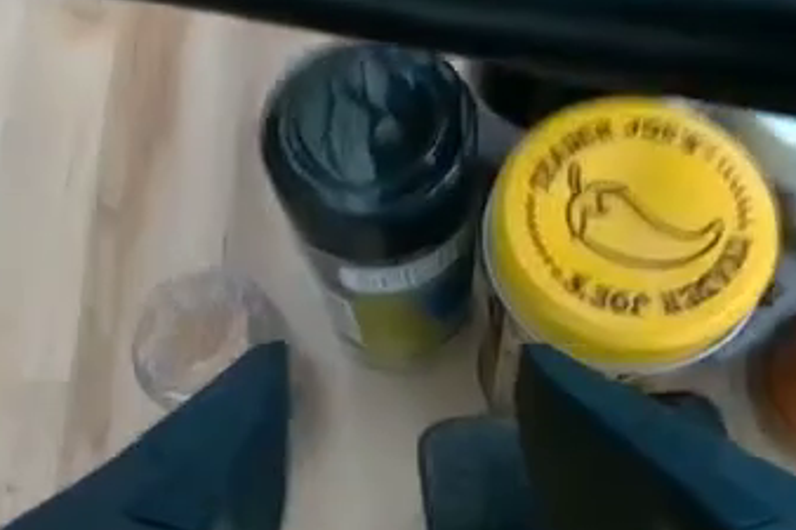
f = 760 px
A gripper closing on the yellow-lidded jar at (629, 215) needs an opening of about 49 millimeters.
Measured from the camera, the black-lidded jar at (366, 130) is 150 millimeters away.
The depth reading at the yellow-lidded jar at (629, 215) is 131 millimeters.
